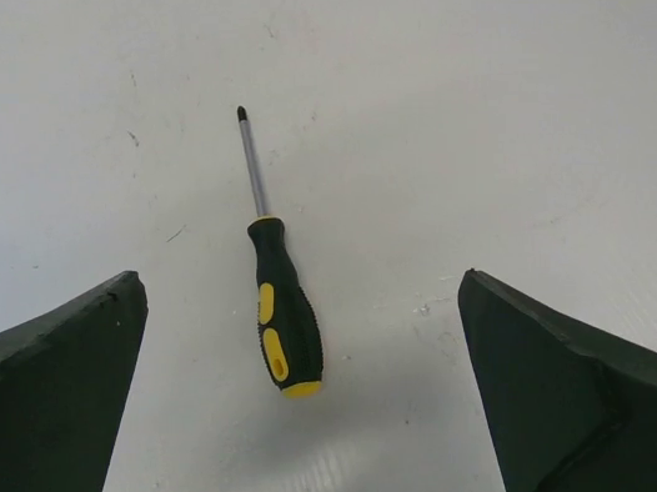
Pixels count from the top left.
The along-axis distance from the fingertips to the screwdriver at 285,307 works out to 3.8 cm.
